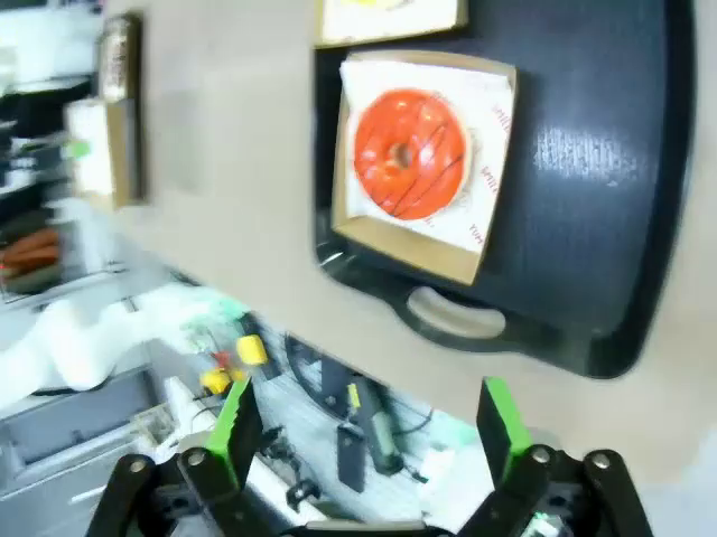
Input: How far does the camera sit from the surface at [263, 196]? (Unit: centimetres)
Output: 45.5
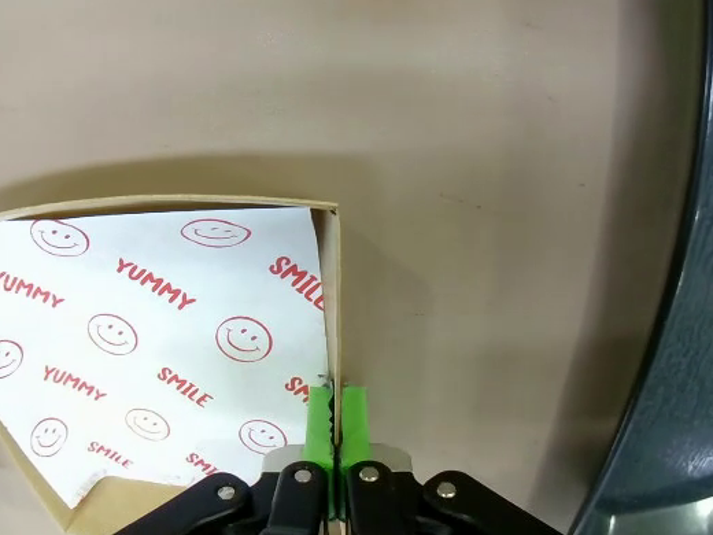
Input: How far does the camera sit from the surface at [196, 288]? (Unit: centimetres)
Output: 13.4
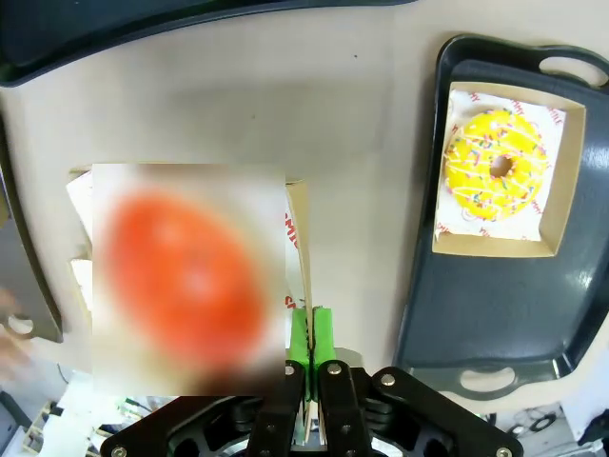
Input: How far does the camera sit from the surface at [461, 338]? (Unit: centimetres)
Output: 37.1
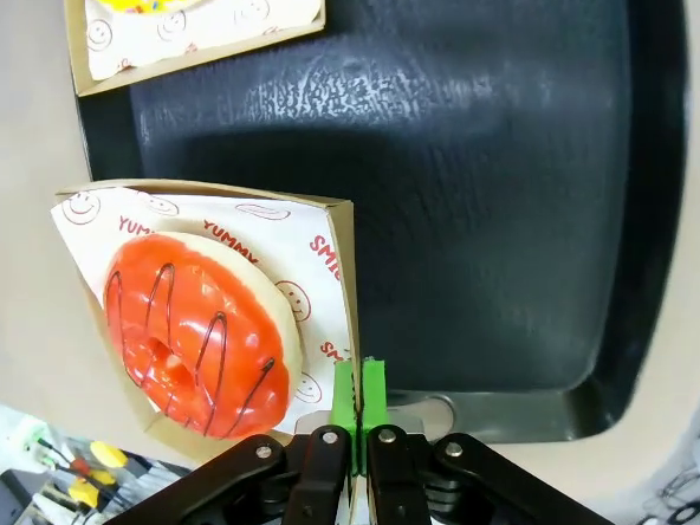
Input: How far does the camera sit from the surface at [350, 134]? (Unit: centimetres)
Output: 19.1
